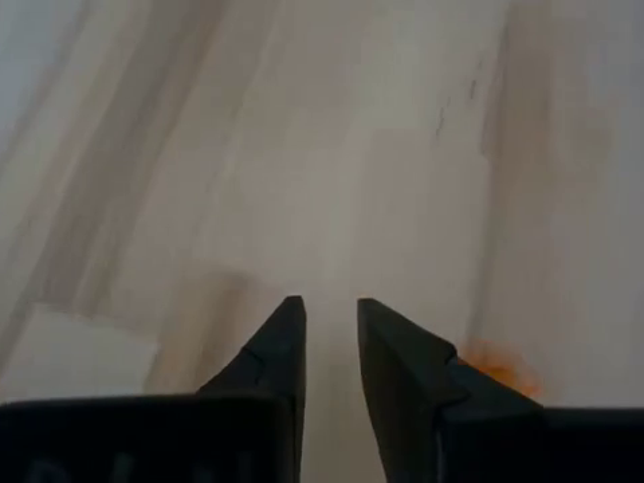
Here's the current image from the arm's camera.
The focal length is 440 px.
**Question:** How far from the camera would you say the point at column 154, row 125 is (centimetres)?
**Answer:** 15.6cm

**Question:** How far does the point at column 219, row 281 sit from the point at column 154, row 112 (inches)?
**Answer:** 2.7in

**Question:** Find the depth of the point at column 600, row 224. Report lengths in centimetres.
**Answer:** 15.9cm

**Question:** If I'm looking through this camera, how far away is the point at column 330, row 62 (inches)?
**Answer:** 6.7in

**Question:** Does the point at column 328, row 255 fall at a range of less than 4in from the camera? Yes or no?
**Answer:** no

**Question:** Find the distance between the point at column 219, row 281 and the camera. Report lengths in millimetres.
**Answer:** 141mm

